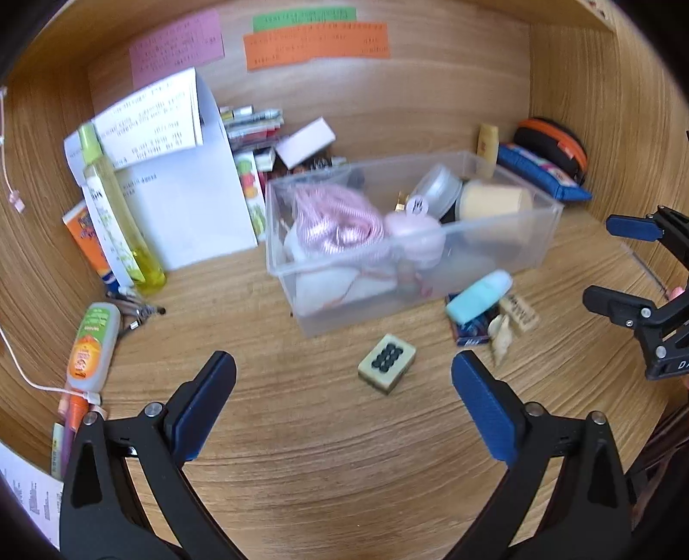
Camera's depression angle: 42°
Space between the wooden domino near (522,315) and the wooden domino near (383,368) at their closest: 8.8 cm
